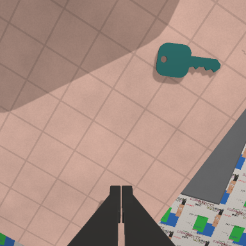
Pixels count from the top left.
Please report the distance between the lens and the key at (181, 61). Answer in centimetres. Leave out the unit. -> 15.0
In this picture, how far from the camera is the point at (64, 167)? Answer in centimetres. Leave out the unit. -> 17.1
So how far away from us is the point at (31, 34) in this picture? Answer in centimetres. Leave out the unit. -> 15.1
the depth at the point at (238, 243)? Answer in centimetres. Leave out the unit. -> 107.8
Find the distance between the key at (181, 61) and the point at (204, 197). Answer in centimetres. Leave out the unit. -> 9.8
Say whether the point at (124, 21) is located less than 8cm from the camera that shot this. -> nope
